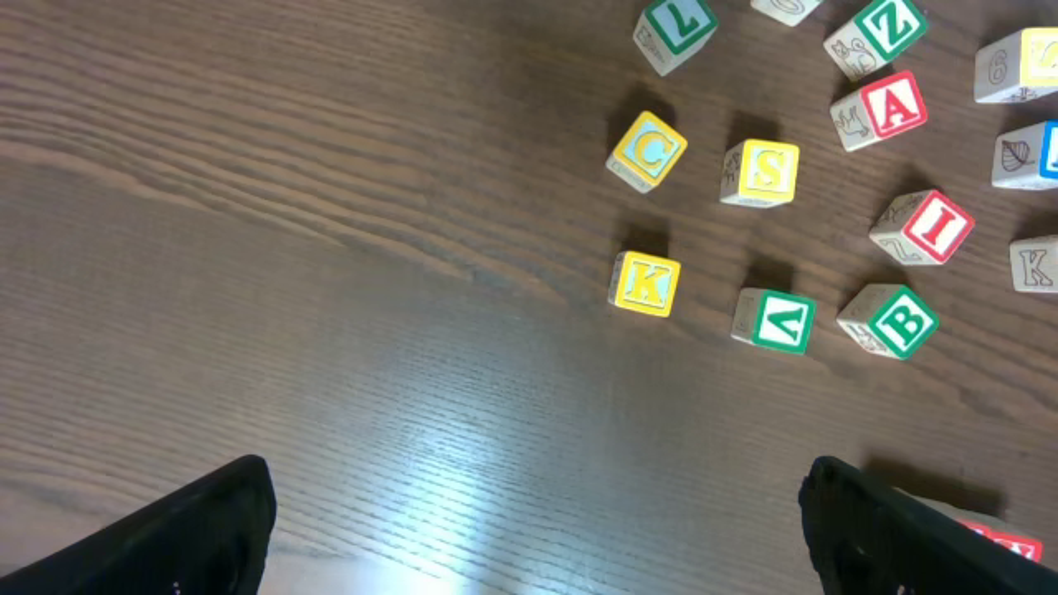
A puck slides from the light-wood cube seen at (1015, 73) horizontally toward the left border of the image. Will it go over the image's central vertical line? -> yes
Cropping steadily from the left border, which object starts losing pixels first: the light-wood cube seen at (1015, 73) or the yellowish cube seen at (645, 280)? -> the yellowish cube
